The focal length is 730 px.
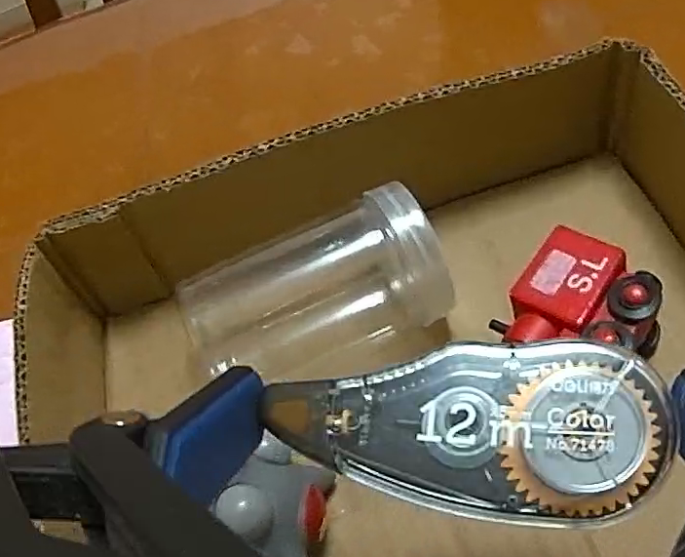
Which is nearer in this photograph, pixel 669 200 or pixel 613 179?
pixel 669 200

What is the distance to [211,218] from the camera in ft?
0.91

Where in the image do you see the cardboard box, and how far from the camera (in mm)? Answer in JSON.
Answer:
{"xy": [322, 137], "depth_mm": 263}

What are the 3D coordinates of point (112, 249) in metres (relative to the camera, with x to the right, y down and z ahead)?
(-0.090, -0.010, 0.274)

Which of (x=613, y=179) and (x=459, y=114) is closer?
(x=459, y=114)

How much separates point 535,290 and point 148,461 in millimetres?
178

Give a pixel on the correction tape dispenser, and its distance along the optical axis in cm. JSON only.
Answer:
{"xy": [486, 433], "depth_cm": 13.4}

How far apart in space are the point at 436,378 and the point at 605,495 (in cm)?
4.0

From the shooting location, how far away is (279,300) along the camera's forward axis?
24.2cm

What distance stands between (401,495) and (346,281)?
11.6 centimetres

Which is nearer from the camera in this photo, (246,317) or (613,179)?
(246,317)

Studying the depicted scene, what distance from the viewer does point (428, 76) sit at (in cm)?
37.3

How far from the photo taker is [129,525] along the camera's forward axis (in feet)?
0.26

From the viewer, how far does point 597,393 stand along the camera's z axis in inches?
5.19

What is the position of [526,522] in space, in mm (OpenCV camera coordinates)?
(33, 47, 130)

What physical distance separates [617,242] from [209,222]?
0.16m

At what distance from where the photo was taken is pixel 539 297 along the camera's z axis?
0.24 m

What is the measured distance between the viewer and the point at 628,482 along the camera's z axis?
125 millimetres

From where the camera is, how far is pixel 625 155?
297 millimetres
